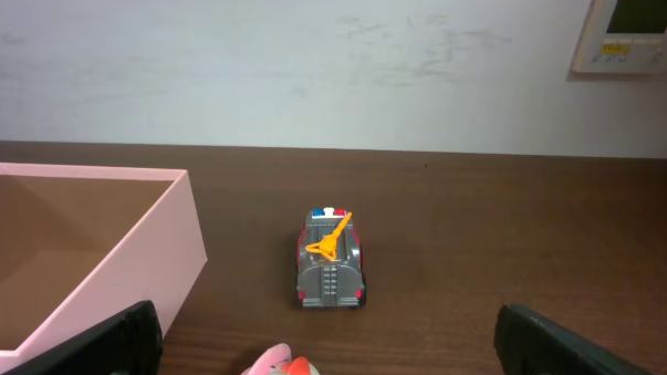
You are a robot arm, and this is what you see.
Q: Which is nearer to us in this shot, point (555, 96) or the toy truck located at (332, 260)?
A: the toy truck located at (332, 260)
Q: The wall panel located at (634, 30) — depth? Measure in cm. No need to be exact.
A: 50 cm
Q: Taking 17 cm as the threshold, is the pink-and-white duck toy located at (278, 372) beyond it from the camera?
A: yep
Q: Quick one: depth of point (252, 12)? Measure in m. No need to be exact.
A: 0.53 m
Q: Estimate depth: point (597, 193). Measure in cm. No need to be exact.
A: 50 cm
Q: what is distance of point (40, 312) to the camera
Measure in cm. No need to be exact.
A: 30 cm
